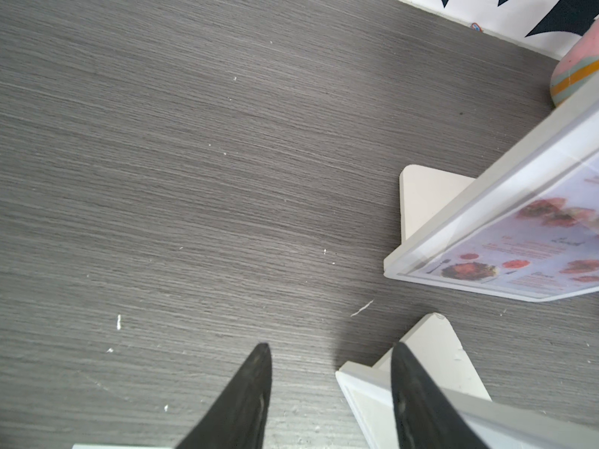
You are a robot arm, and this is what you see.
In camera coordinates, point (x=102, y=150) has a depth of 8.8 inches.
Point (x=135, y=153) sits 8.8 inches from the camera.
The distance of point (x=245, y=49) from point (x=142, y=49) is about 3.6 inches.
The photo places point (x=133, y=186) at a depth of 8.6 inches.
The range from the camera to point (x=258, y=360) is 3.4 inches.
